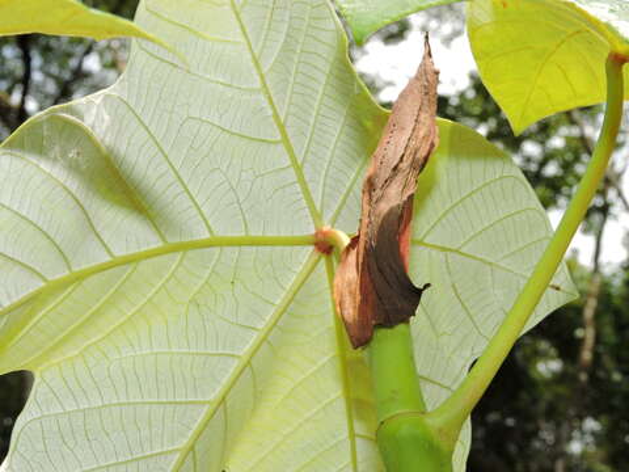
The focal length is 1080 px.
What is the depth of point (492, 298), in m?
0.449
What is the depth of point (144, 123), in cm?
39.2
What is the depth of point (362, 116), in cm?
41.0
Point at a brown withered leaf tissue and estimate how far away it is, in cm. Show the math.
Pixel: (389, 215)
Endpoints: (358, 346), (426, 37)
Span in the image = sqrt((426 - 358)^2 + (346 - 37)^2) = 316 px
True span: about 10.0 cm
Distance from the camera = focal length * true span / span in the image = 1080 * 10.0 / 316 = 34.2 cm
